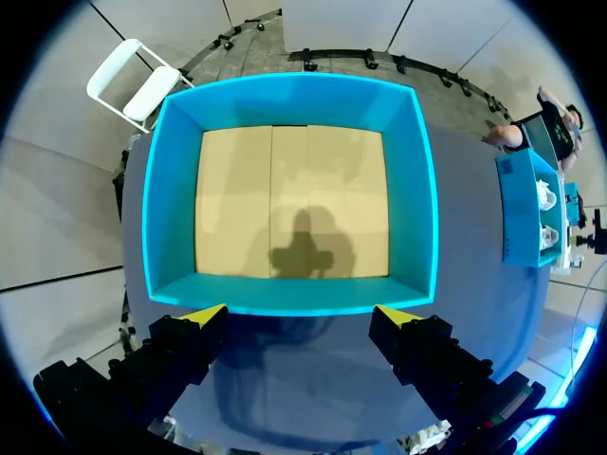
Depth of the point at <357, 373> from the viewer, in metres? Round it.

0.34

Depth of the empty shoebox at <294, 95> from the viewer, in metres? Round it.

0.25

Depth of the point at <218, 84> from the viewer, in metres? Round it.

0.21

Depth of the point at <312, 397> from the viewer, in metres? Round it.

0.34

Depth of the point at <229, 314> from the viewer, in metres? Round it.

0.34

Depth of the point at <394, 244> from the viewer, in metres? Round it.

0.32

